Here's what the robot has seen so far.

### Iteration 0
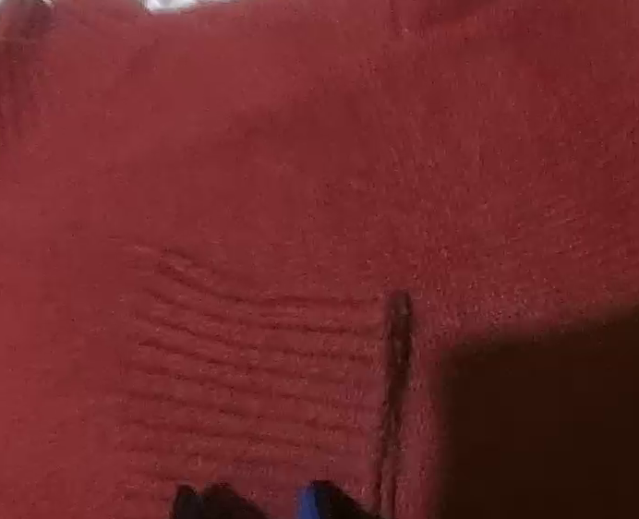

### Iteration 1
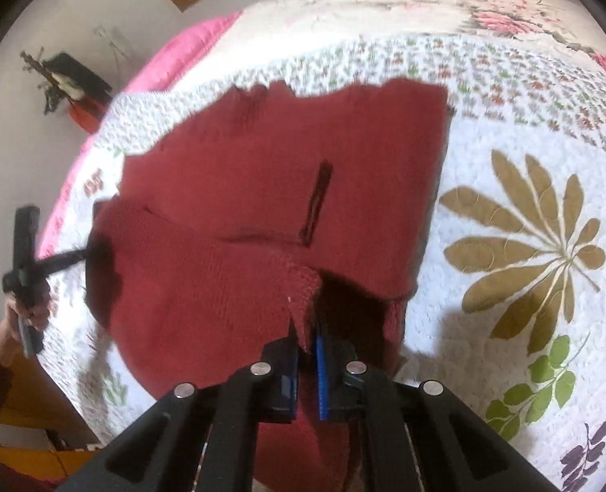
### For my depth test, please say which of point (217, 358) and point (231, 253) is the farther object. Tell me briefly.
Looks like point (231, 253).

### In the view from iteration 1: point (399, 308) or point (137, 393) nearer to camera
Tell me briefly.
Closer: point (399, 308)

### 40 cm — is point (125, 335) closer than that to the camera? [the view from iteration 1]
Yes

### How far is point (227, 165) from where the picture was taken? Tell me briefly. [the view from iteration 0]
Depth: 14.6 cm.

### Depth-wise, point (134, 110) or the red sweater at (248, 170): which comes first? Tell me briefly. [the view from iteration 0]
The nearer one is the red sweater at (248, 170).

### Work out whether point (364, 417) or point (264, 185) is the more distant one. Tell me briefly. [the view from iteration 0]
Point (264, 185), it's more distant.

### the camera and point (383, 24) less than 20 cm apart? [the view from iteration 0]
Yes

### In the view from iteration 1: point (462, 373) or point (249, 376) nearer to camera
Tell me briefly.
The closer one is point (249, 376).

